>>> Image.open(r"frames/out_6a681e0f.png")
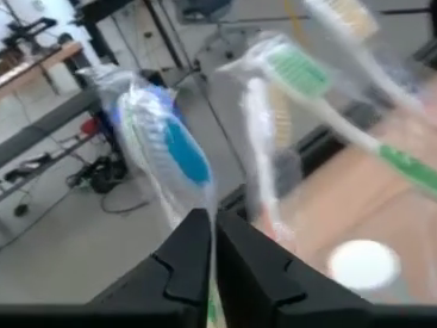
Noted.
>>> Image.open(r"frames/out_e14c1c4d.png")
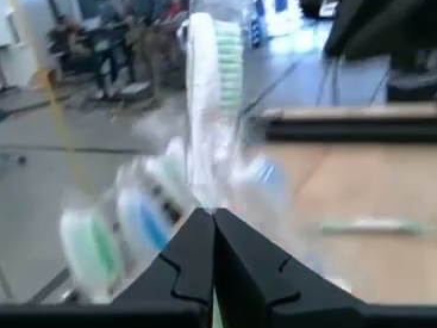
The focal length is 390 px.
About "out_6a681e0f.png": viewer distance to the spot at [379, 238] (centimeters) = 26.7
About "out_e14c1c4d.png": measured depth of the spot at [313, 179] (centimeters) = 50.6
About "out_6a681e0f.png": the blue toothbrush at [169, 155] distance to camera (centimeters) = 12.8
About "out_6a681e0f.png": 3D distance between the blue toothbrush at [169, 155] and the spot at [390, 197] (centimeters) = 21.5
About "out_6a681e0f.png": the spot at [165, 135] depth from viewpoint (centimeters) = 12.8
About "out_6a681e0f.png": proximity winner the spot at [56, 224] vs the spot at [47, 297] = spot at [47, 297]
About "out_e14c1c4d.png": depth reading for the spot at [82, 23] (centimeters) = 435.2
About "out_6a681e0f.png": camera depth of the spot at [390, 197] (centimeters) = 29.1
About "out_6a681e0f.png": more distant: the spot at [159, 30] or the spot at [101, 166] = spot at [159, 30]
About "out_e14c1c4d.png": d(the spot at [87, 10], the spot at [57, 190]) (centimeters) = 266.2
